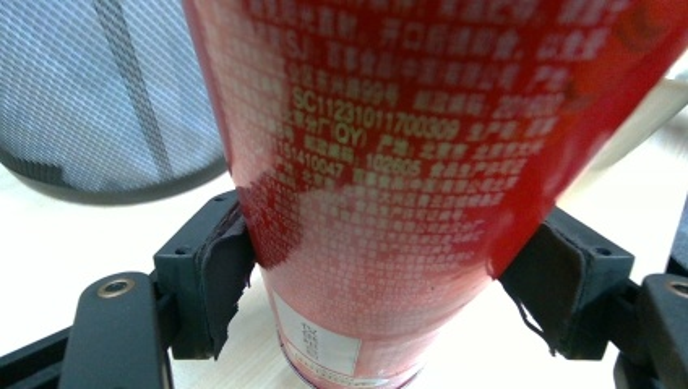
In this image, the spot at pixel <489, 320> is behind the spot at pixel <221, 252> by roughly 130 mm.
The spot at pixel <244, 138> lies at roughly 50 mm from the camera.
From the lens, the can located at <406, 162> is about 43 mm away.
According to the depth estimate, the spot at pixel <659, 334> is 57 mm from the camera.
